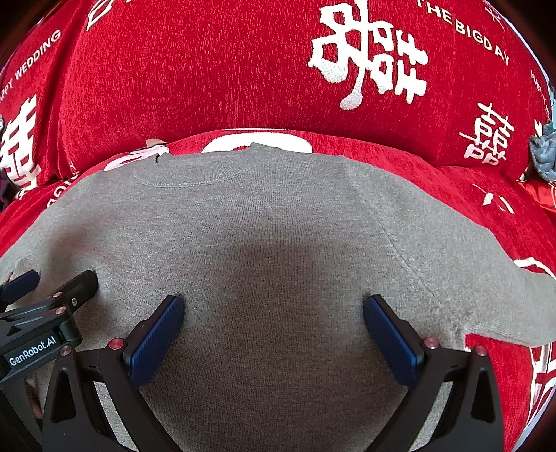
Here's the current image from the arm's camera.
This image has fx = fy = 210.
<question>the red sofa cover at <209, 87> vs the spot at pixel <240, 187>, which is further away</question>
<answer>The red sofa cover at <209, 87> is the farther one.</answer>
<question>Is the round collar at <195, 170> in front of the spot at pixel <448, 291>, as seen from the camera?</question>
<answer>nope</answer>
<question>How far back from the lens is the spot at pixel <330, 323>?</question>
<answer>3.9 in or so.</answer>
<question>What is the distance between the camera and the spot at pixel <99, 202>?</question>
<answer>About 7.0 in.</answer>
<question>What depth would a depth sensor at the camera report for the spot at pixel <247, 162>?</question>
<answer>It's roughly 8.2 in from the lens.</answer>
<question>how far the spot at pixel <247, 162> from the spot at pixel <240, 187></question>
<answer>Just about 1.8 in.</answer>
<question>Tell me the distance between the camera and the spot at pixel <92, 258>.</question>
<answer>Estimated at 5.0 in.</answer>
